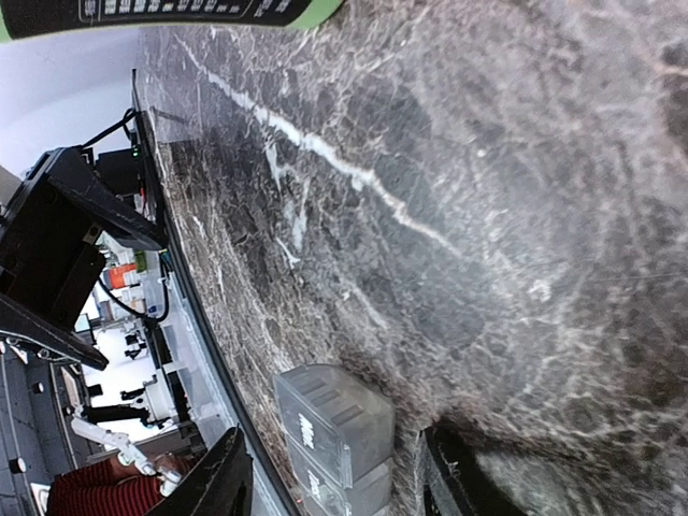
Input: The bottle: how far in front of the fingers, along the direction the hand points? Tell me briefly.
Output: 0.039 m forward.
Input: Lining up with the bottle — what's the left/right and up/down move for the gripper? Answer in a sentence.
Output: Move the gripper 0.011 m to the left and 0.109 m up.
